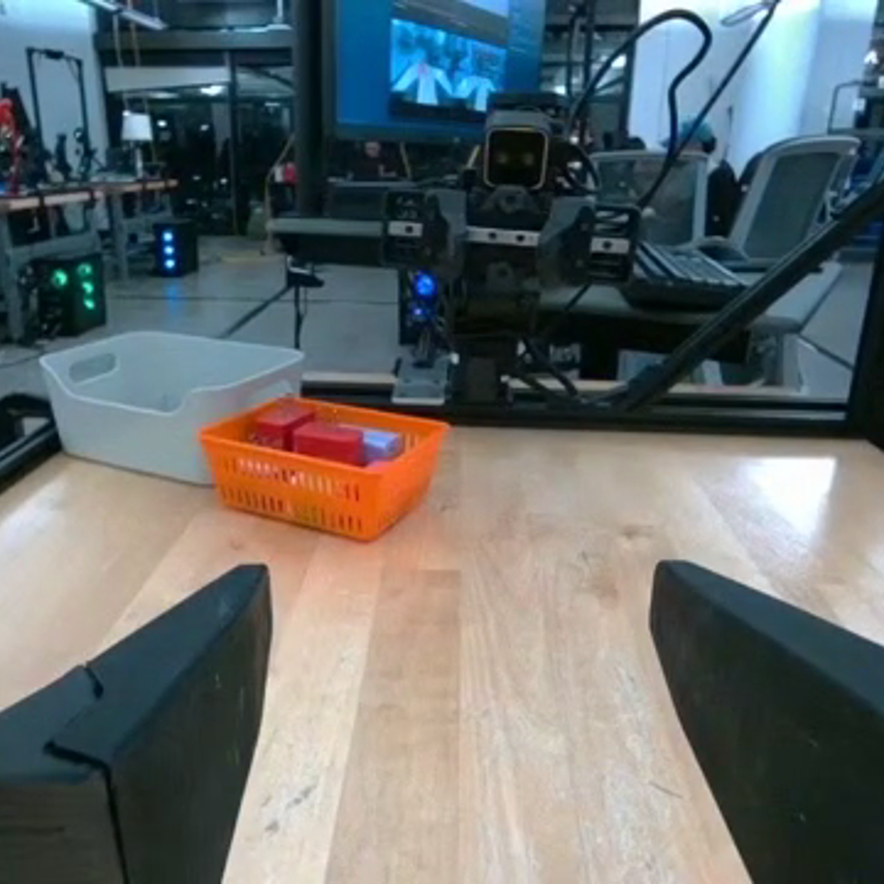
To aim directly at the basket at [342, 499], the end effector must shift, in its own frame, down.
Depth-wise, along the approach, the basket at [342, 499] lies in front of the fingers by 38 cm.
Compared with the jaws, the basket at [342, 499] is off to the left.
